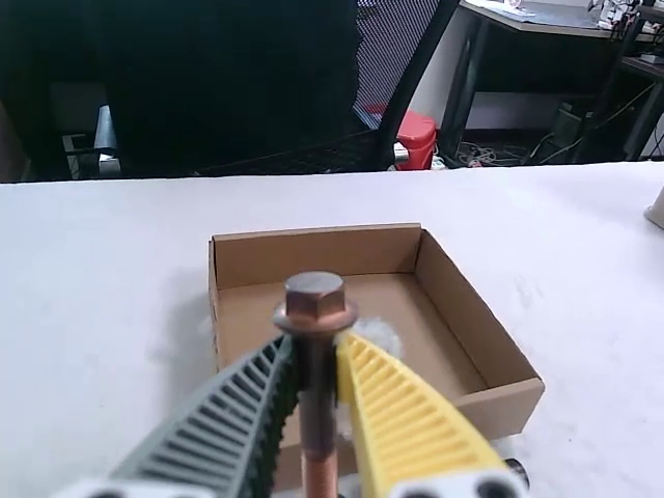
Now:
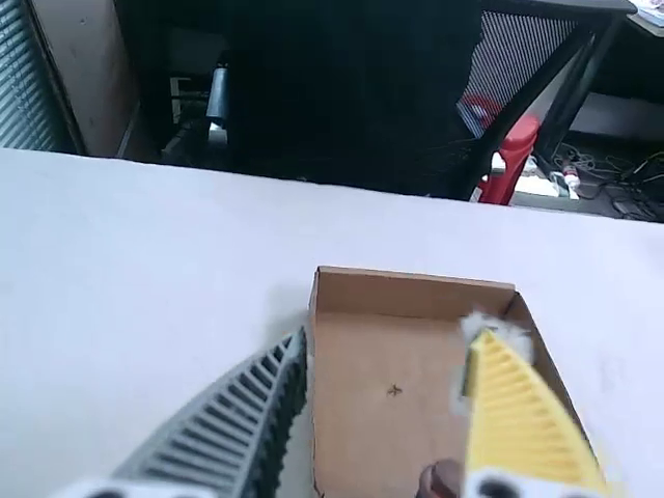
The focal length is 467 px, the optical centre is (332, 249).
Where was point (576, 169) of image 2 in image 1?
[480, 162]
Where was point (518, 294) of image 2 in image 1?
[425, 231]
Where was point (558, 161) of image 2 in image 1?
[463, 158]
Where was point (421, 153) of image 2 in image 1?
[323, 148]
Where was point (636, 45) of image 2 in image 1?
[507, 41]
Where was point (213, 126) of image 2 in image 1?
[103, 156]
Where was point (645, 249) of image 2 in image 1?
[542, 186]
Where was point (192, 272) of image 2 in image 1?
[76, 274]
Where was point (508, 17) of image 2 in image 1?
out of view
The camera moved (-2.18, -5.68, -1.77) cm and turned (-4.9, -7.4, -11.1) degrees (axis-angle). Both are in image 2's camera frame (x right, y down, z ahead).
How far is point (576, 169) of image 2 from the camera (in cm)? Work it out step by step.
In image 1: (480, 162)
Lens distortion: small
Corrected for the turn = (480, 162) rotated by (4.9, 7.4, 11.1) degrees = (572, 153)
Parallax in y = 153 - 169 = -16 px
Pixels from centre = 153 - 249 = -96 px
Depth = (focal length × move down - pixels from centre × move ahead) / parallax = (467 × (-5.68) - (-96) × (-1.77)) / (-16) = (-2652.56 - 169.92) / (-16) = -2822.48 / (-16) = 176.4 cm
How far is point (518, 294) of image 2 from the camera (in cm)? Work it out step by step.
In image 1: (425, 231)
Lens distortion: small
Corrected for the turn = (425, 231) rotated by (4.9, 7.4, 11.1) degrees = (496, 215)
Parallax in y = 215 - 294 = -79 px
Pixels from centre = 215 - 249 = -34 px
Depth = (focal length × move down - pixels from centre × move ahead) / parallax = (467 × (-5.68) - (-34) × (-1.77)) / (-79) = (-2652.56 - 60.18) / (-79) = -2712.74 / (-79) = 34.3 cm
